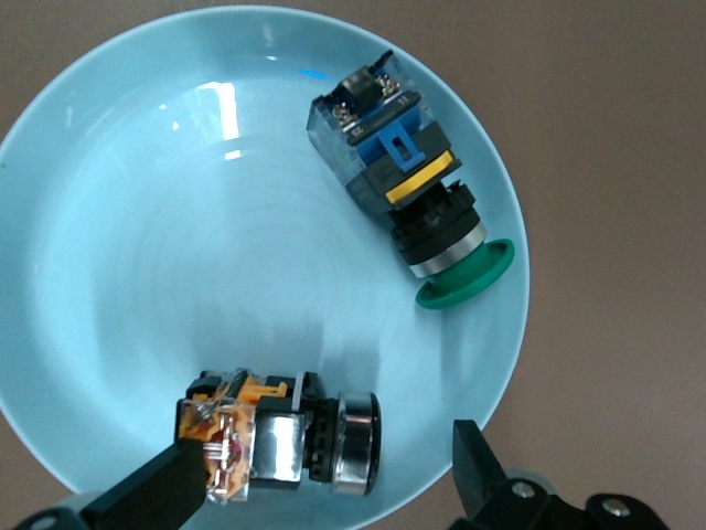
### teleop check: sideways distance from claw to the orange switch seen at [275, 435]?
1.4 cm to the left.

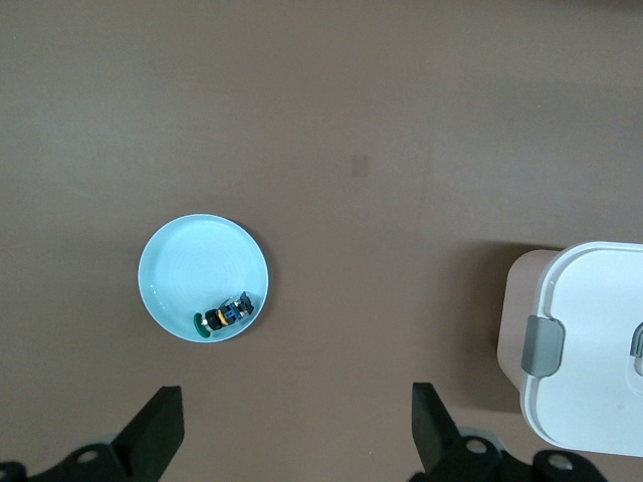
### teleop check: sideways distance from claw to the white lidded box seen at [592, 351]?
30.0 cm to the right.

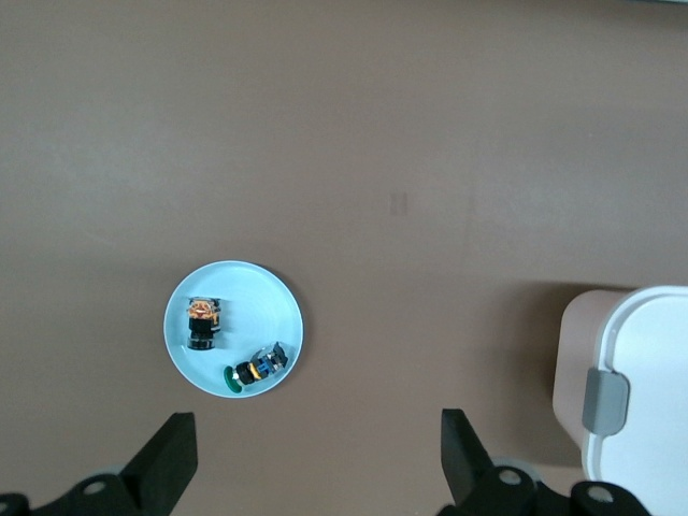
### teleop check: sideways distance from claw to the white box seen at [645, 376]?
30.3 cm to the right.

